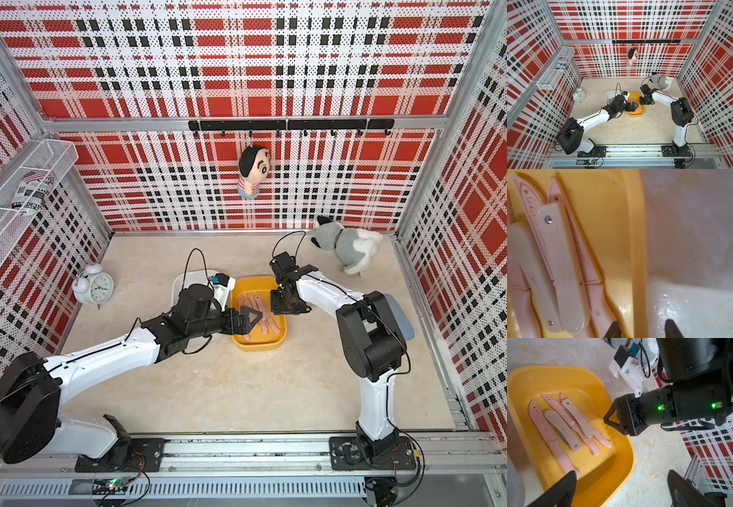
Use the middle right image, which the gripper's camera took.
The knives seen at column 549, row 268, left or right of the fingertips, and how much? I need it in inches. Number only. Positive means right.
-3.4

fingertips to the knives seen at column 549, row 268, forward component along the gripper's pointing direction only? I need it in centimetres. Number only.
5.1

